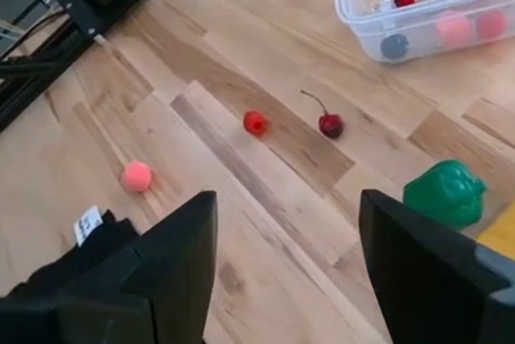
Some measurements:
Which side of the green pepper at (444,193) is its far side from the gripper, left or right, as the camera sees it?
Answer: right
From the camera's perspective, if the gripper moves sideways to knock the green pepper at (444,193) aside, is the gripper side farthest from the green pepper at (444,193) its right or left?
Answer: left
